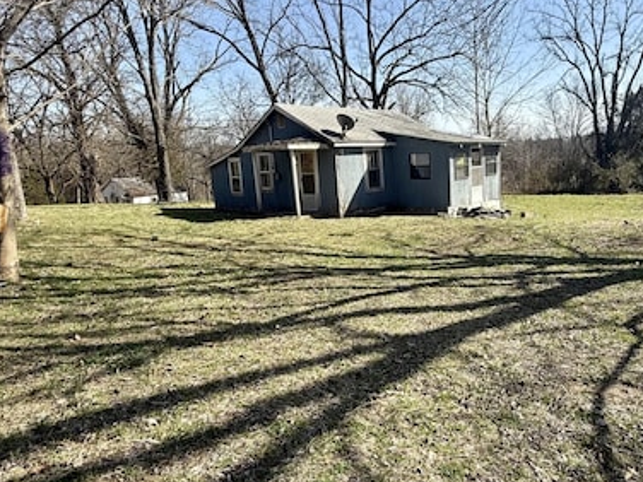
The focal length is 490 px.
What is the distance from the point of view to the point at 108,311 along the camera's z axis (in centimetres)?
542

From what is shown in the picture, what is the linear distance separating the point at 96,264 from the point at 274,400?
5.60 metres

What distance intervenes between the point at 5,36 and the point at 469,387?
9.35 m

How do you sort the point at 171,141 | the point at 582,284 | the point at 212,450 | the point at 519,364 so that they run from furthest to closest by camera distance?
the point at 171,141 > the point at 582,284 > the point at 519,364 > the point at 212,450

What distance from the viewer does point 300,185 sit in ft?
50.2

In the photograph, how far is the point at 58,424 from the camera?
3.20 metres

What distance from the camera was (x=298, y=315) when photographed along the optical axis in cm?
501

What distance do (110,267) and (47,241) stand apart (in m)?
3.17

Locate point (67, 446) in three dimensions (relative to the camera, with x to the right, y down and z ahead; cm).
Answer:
(-136, 113, 297)

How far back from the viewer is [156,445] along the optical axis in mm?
2918

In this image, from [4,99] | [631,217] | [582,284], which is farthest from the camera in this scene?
[631,217]

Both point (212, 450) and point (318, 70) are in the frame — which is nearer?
point (212, 450)

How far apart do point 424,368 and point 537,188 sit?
25.5 metres

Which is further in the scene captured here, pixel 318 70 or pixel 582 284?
pixel 318 70

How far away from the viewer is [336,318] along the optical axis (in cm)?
483

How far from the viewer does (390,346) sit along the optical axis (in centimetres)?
407

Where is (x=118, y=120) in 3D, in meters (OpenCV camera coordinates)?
(-9.69, -5.96, 25.99)

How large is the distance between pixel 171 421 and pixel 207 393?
0.34 meters

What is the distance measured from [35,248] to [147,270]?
3.18m

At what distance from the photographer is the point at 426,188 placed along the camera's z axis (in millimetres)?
14888

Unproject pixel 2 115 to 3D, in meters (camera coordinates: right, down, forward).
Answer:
(-5.62, -2.28, 9.84)

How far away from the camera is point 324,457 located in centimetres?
266

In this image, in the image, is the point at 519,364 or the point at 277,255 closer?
the point at 519,364
